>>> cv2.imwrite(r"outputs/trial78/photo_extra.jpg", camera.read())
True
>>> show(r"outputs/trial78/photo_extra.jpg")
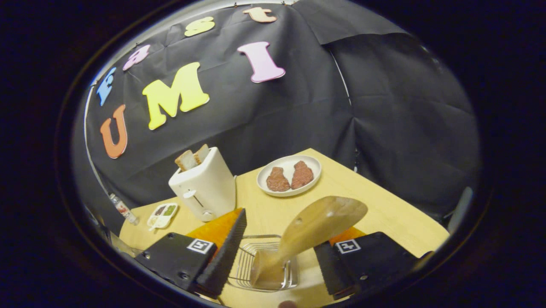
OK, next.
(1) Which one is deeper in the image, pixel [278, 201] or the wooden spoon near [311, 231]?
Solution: pixel [278, 201]
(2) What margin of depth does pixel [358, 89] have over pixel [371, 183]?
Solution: 30.1 cm
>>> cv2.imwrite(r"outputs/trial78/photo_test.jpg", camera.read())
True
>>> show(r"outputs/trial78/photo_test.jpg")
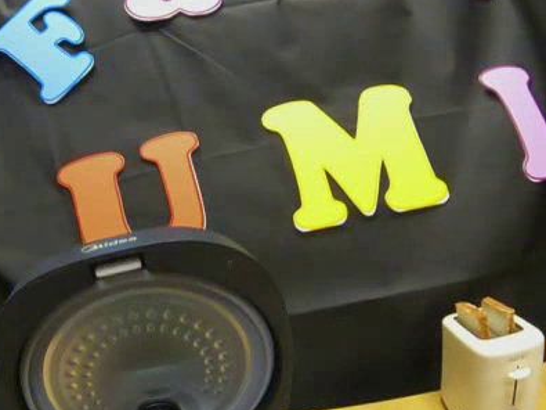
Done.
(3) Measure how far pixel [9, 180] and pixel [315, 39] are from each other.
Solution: 76.7 cm
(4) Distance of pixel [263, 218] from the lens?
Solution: 83.9 cm
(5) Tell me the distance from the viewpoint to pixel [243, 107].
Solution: 88.0 cm
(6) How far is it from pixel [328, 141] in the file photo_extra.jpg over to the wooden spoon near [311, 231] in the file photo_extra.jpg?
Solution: 73.1 cm
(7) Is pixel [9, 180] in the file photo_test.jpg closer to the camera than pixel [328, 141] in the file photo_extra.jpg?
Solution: no
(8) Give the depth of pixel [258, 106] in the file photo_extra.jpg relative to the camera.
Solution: 59.1 cm
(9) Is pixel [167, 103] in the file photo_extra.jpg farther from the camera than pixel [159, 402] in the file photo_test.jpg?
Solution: yes
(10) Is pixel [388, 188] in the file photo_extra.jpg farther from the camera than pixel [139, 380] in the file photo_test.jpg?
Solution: yes
